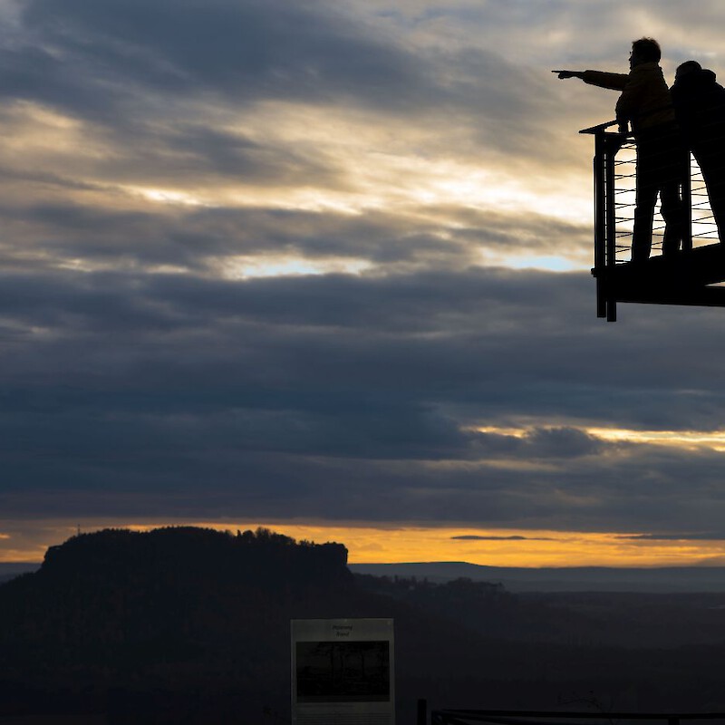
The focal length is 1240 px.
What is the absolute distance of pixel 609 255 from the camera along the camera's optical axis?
16234 millimetres

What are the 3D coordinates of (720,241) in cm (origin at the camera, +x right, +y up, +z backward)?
(425, 144, -1477)

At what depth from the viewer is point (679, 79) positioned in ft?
48.5

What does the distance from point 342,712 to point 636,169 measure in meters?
7.55

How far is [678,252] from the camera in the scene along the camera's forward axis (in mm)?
15430

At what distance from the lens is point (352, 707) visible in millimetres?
12812

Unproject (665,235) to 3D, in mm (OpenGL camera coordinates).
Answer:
(3816, 1603, -15672)

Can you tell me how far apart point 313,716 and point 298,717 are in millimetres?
157

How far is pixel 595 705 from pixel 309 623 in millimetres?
5561

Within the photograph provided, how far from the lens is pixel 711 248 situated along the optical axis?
15008mm

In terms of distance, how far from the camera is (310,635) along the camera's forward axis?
12.9 metres

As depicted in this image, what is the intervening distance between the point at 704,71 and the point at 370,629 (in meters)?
7.59

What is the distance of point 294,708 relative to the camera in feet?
41.8

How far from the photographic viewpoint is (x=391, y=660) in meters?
12.8

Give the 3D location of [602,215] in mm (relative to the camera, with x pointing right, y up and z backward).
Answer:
(3126, 1920, -16234)

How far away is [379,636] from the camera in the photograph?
12.8 meters
